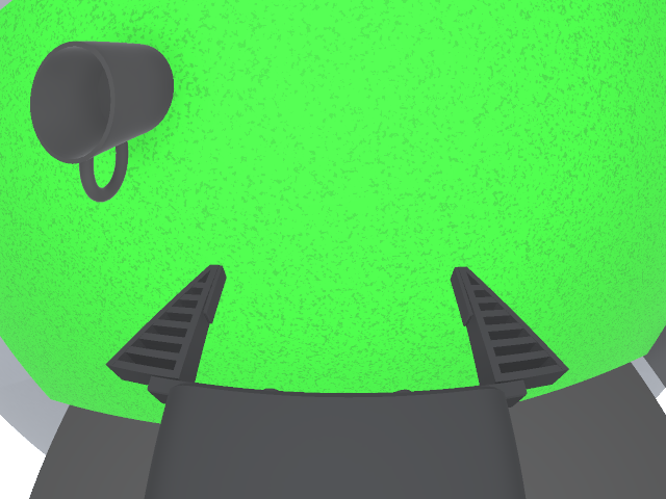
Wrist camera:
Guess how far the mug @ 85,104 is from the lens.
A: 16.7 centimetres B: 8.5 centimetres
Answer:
A
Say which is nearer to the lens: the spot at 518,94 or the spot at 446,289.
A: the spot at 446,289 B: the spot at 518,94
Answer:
B
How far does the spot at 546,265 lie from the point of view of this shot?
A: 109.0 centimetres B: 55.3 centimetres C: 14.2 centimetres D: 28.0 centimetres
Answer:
D
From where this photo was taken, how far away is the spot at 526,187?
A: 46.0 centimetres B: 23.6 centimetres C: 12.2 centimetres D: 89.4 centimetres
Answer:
B
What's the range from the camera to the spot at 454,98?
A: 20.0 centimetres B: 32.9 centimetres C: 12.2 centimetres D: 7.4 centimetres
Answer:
A
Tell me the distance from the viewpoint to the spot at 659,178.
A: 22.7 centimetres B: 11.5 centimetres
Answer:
A
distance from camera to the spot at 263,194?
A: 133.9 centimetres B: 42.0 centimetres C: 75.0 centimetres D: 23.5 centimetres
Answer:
D
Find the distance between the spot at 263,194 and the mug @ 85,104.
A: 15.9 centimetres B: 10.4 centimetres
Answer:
A
